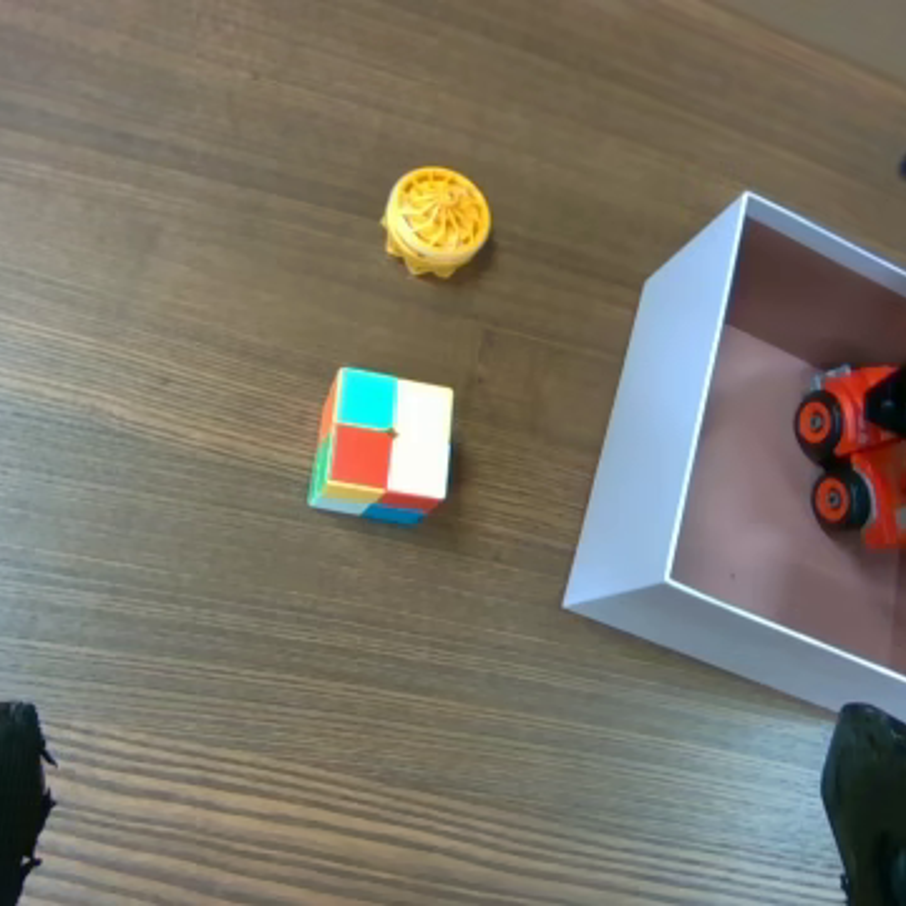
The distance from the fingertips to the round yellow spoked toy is 33.9 centimetres.
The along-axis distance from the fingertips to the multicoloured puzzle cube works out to 23.6 centimetres.
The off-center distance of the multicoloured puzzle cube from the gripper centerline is 2.2 centimetres to the left.
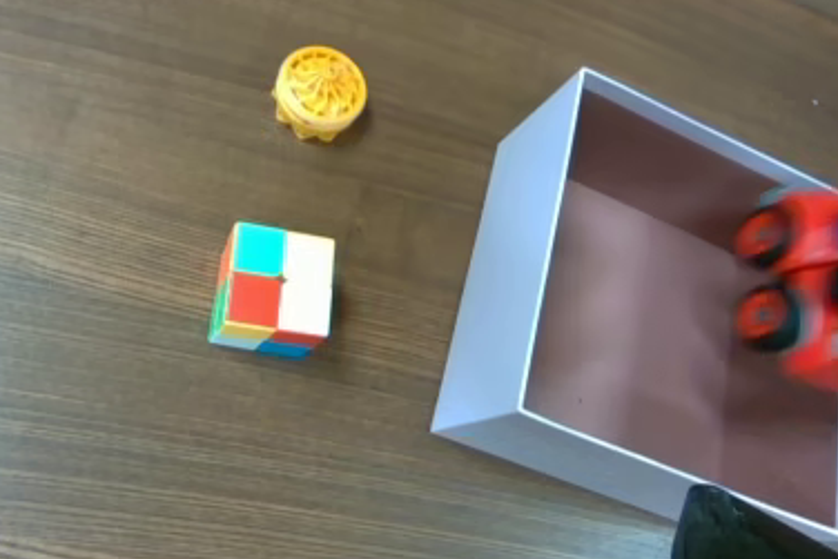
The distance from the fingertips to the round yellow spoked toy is 33.8 centimetres.
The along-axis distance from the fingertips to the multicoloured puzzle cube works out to 23.2 centimetres.
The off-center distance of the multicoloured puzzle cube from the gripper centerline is 2.7 centimetres to the left.
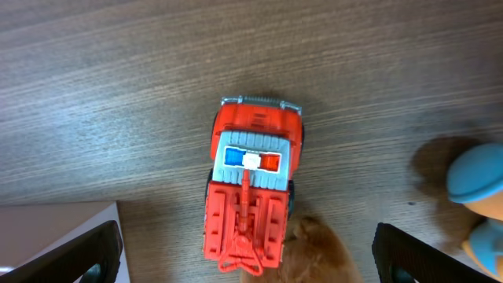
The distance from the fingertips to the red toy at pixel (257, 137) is 5.5 centimetres.
